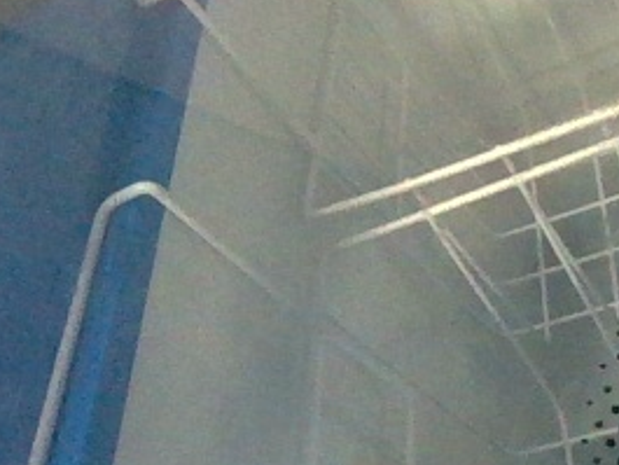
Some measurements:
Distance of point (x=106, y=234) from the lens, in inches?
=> 12.5
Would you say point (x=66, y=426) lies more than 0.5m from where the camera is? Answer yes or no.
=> no
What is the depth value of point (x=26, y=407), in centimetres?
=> 27.3
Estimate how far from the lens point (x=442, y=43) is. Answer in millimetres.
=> 510
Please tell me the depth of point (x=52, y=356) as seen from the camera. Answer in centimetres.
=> 28.9
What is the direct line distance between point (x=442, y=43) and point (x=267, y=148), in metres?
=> 0.149
